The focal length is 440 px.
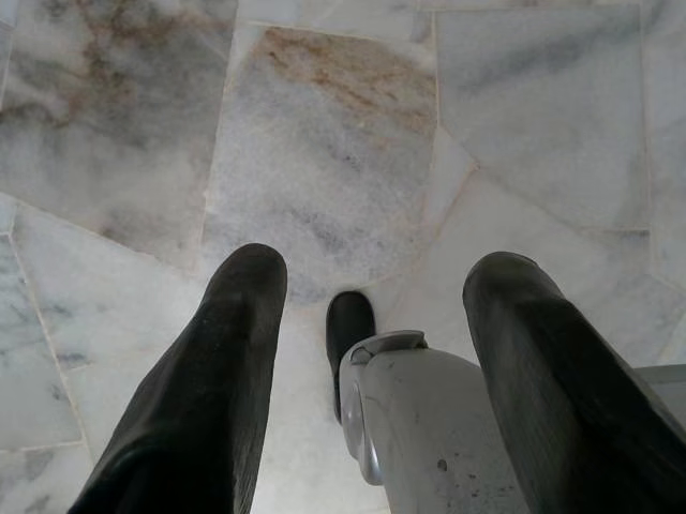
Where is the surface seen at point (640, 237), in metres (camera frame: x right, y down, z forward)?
(0.452, -0.032, 0.656)

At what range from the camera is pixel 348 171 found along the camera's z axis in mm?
637

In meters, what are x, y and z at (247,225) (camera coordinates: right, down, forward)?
(-0.146, -0.048, 0.633)

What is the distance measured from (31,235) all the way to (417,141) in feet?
1.92

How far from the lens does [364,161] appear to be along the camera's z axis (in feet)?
2.09

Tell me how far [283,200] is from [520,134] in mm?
370

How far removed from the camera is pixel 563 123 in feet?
2.13

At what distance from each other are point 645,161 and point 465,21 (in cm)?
34.9

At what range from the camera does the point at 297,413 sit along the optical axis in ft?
2.10

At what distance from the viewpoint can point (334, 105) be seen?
63.6cm

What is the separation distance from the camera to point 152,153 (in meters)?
0.63

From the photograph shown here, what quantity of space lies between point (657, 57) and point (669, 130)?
114mm

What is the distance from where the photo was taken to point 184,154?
630mm

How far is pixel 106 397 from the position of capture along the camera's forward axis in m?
0.63

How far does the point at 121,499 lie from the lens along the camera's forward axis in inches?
2.76

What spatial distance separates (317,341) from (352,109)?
347 millimetres

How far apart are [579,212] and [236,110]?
0.54m

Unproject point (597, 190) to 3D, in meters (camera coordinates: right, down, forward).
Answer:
(0.384, -0.104, 0.653)
